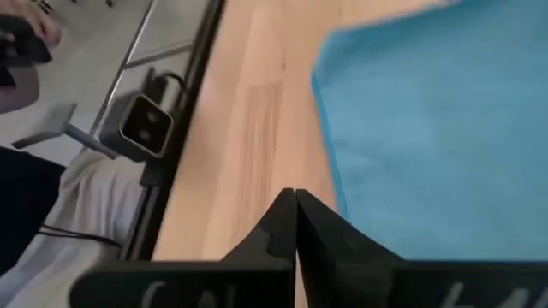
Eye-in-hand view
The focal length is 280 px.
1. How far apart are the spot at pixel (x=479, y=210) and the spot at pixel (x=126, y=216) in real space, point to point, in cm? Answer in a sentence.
Taking depth into account, the spot at pixel (x=479, y=210) and the spot at pixel (x=126, y=216) are 61.7 centimeters apart.
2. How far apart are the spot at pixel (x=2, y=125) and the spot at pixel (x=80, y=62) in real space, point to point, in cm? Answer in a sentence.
Taking depth into account, the spot at pixel (x=2, y=125) and the spot at pixel (x=80, y=62) are 90.3 centimeters apart.
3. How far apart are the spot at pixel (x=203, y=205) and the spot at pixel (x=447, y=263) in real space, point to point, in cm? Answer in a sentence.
Taking depth into account, the spot at pixel (x=203, y=205) and the spot at pixel (x=447, y=263) are 19.8 centimeters apart.
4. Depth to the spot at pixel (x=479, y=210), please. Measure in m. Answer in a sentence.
Relative to the camera, the spot at pixel (x=479, y=210) sits at a depth of 0.137 meters.
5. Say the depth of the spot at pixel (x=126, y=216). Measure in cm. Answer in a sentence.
Measured from the camera, the spot at pixel (x=126, y=216) is 58.2 centimeters away.
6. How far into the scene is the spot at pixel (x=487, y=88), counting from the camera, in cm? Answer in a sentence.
The spot at pixel (x=487, y=88) appears at a camera distance of 16.3 centimeters.
